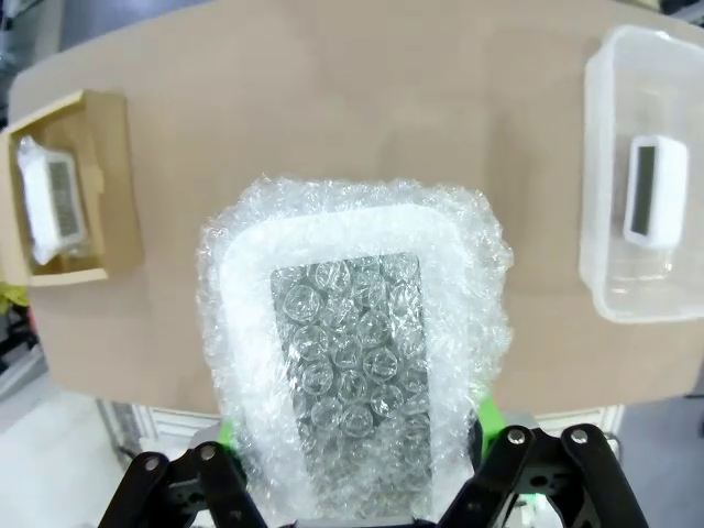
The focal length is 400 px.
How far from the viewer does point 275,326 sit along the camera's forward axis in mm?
96

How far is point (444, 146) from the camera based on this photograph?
44.4cm

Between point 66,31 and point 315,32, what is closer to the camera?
point 315,32

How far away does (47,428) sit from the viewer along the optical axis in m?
1.287

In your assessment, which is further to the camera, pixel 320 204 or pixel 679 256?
pixel 679 256

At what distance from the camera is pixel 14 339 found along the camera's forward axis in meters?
1.528

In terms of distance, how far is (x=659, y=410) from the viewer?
1.467 meters

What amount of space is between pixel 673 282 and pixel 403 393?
21.12 inches

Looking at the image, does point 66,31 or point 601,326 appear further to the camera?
point 66,31

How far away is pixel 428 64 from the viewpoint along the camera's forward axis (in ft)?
1.376

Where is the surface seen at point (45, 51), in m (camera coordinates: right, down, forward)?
(-1.500, -1.062, 1.291)

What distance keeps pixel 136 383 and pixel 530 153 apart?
677 mm

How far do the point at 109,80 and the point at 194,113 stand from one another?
0.540 feet

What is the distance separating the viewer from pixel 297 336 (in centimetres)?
9.8

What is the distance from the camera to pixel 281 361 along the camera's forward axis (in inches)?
3.86

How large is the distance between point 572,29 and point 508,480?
520mm

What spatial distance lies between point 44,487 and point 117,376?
1.349 metres

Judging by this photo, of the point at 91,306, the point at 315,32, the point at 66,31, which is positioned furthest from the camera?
the point at 66,31

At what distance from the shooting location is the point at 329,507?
11.5 centimetres

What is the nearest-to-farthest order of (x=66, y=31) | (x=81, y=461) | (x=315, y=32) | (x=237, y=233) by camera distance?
(x=237, y=233) → (x=315, y=32) → (x=66, y=31) → (x=81, y=461)

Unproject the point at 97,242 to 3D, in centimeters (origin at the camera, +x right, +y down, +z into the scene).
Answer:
(-39.0, -4.2, 51.7)

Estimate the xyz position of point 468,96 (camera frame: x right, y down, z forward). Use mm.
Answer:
(132, -203, 425)

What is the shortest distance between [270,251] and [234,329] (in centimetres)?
2.1
